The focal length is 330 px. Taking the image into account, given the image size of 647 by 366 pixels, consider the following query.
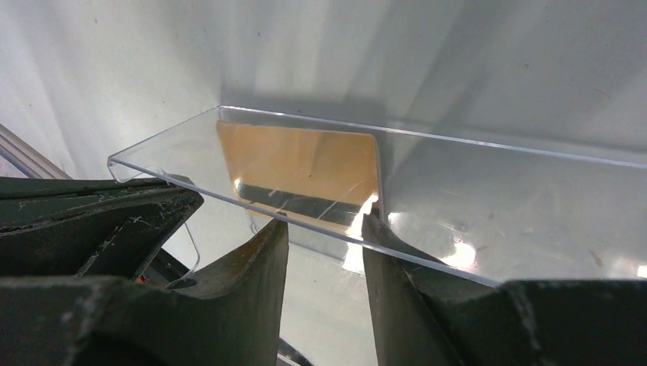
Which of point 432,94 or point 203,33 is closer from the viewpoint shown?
point 432,94

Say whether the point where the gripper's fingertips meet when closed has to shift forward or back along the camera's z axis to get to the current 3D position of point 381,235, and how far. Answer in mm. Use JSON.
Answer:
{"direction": "back", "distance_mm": 34}

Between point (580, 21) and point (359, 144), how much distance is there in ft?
0.260

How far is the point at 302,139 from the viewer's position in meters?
0.152

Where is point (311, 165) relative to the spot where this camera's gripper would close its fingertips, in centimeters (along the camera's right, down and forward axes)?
(-0.6, -2.6, 0.4)

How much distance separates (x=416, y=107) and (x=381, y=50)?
2.4 cm

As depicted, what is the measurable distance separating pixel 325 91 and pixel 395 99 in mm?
30

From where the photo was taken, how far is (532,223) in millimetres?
120

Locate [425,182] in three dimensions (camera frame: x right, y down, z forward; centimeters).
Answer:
(4.1, -0.1, 13.4)

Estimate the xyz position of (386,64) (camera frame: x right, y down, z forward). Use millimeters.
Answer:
(21, -43, 116)

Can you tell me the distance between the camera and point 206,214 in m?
0.244

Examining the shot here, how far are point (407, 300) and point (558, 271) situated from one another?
0.093 m

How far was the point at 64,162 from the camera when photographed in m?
0.342

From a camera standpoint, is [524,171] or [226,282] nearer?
[226,282]

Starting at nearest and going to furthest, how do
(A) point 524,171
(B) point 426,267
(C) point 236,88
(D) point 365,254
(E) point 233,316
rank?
(E) point 233,316
(B) point 426,267
(A) point 524,171
(D) point 365,254
(C) point 236,88

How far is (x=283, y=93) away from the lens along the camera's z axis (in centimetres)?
14.7

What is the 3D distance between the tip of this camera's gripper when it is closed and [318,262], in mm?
62

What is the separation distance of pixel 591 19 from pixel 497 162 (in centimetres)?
4.7

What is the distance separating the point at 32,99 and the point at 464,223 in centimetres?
37.3

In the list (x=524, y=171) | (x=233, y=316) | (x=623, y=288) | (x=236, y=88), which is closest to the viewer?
(x=623, y=288)

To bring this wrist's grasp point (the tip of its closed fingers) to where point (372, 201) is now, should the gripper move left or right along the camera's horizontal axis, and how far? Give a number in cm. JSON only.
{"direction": "right", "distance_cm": 2.2}

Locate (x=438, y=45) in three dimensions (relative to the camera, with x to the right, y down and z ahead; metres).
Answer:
(0.036, -0.045, 0.105)

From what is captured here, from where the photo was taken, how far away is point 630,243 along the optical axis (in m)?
0.107

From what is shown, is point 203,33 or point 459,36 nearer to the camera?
point 459,36

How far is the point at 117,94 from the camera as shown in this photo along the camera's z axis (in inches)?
8.59

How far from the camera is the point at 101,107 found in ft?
0.781

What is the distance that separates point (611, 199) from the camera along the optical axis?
0.103 meters
